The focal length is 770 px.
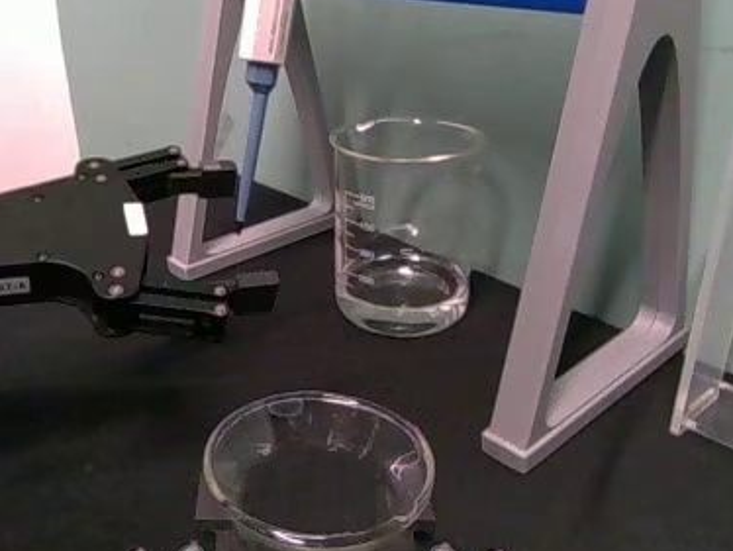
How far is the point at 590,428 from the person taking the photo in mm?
412

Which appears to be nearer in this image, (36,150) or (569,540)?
(569,540)

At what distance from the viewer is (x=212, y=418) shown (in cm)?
40.9

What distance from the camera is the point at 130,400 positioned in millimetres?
420

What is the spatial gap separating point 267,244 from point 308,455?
43.2 centimetres

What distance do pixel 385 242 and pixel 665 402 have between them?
0.573ft

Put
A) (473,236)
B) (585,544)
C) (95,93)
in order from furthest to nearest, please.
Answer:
(95,93) → (473,236) → (585,544)

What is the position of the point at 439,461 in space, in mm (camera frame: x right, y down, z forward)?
(35, 91, 385)

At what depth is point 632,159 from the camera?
459mm

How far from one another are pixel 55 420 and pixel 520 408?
0.789 feet

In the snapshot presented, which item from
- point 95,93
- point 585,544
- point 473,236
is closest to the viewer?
point 585,544

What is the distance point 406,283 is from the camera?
47.8cm

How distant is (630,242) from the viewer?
0.486m

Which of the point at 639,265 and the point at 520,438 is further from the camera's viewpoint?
the point at 639,265

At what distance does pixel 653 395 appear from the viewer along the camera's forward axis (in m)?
0.440

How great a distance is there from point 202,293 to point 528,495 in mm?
177

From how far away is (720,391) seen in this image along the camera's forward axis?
16.71 inches

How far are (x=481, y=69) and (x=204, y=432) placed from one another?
300mm

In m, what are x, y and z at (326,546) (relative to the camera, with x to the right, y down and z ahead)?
(-0.008, 0.051, 0.146)

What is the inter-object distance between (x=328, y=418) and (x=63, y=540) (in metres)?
0.213

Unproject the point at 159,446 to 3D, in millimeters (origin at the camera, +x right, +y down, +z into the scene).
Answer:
(-106, 87, 387)

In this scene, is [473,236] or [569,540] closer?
[569,540]

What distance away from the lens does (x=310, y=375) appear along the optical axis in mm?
448
